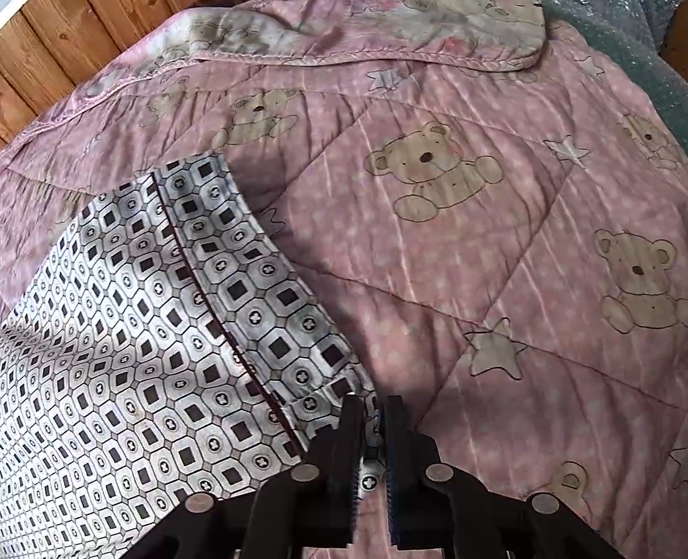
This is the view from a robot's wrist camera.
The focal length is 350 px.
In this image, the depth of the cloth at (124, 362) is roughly 15.0 cm.
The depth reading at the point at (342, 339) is 14.4 cm.
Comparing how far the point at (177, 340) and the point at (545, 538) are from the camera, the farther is the point at (177, 340).
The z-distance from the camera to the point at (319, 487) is 7.1 cm.
